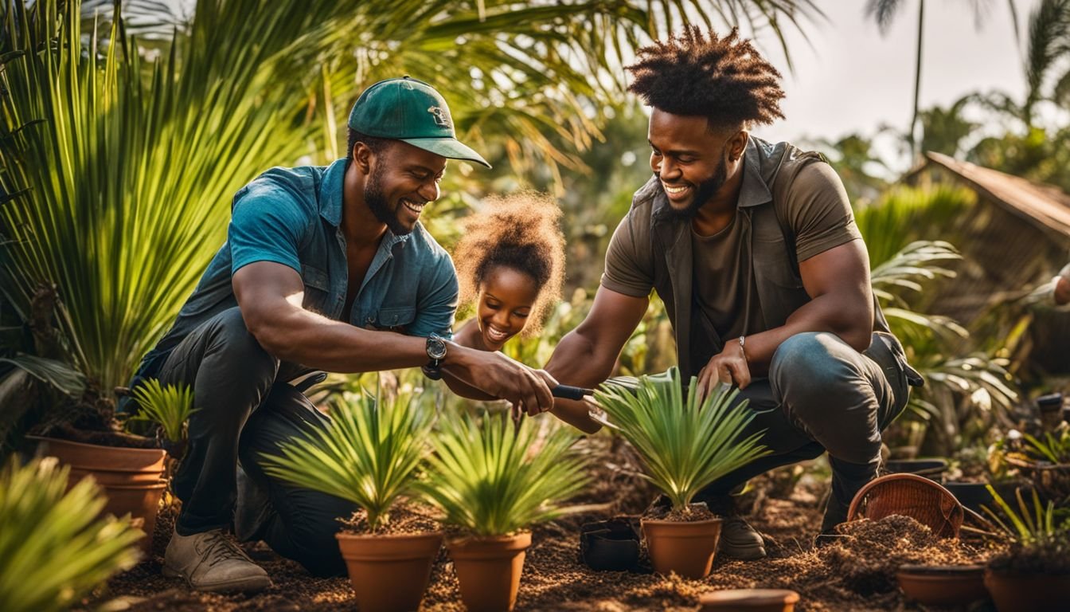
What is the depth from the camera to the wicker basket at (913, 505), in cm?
273.8
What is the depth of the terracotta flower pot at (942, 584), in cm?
210.9
